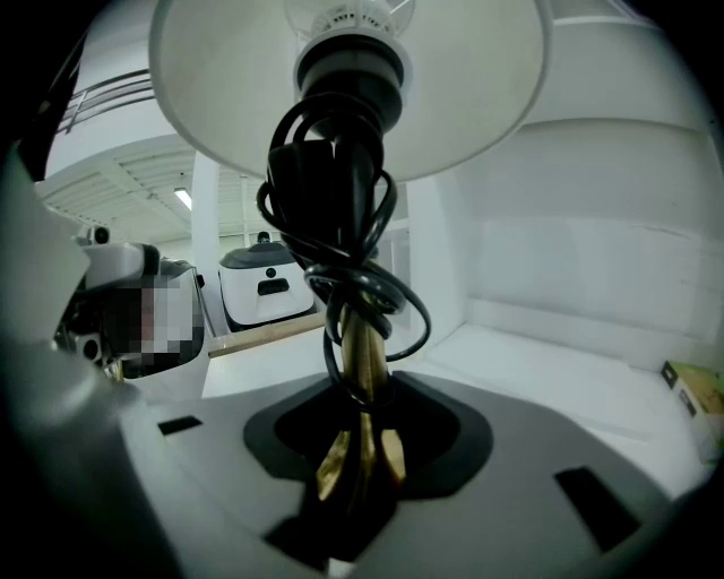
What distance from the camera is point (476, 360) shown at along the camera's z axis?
260mm

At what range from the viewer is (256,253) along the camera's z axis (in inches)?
30.43

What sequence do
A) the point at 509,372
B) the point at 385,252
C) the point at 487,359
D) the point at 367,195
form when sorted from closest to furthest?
the point at 367,195
the point at 509,372
the point at 487,359
the point at 385,252

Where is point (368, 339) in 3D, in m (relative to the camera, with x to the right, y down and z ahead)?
(0.002, 0.029, 0.091)

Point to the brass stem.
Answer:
(361, 362)

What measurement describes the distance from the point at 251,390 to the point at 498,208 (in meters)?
0.624

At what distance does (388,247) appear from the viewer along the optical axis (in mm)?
595

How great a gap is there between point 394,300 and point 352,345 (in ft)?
0.115

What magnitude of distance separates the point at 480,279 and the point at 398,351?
271 millimetres

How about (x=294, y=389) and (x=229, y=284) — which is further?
(x=229, y=284)

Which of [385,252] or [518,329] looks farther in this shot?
[385,252]

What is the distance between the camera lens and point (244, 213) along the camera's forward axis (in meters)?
3.108

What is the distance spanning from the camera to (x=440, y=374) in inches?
9.77

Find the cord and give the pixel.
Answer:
(339, 215)

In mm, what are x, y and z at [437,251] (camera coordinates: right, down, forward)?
(133, -64, 297)

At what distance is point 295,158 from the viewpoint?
0.069m

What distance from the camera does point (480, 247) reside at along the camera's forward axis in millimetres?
369

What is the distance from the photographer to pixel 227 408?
7.24 inches

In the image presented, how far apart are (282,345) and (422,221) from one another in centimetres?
41.2
